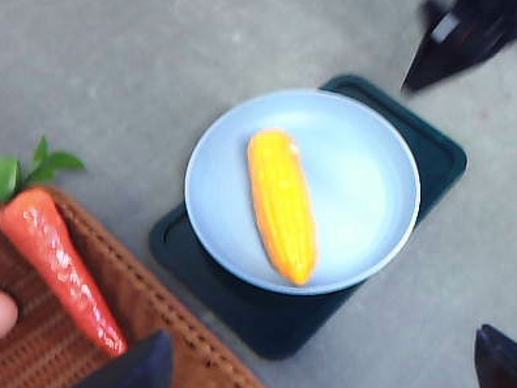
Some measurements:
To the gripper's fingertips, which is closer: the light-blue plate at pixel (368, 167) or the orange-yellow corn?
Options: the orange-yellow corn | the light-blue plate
the orange-yellow corn
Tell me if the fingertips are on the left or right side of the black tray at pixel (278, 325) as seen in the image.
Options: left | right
right
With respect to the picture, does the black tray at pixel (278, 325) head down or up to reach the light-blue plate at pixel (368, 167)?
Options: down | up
up
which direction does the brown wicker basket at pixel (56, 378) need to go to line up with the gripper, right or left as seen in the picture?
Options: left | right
right
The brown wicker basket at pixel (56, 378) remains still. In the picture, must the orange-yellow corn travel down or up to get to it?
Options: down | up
down
